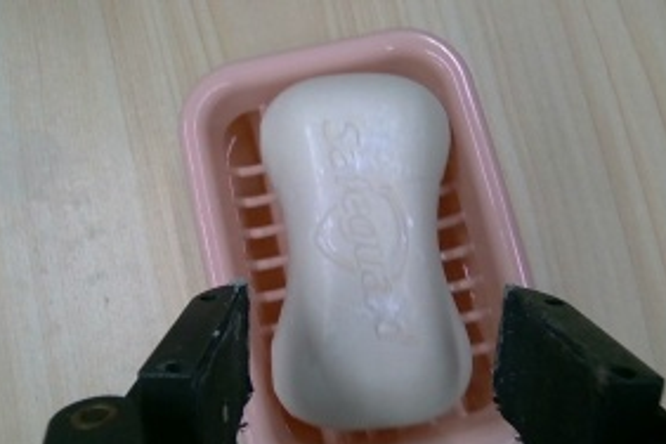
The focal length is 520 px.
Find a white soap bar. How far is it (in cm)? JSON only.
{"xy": [369, 345], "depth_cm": 12.0}
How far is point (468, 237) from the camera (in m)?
0.151
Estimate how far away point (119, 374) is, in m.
0.165
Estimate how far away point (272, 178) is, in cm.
13.5
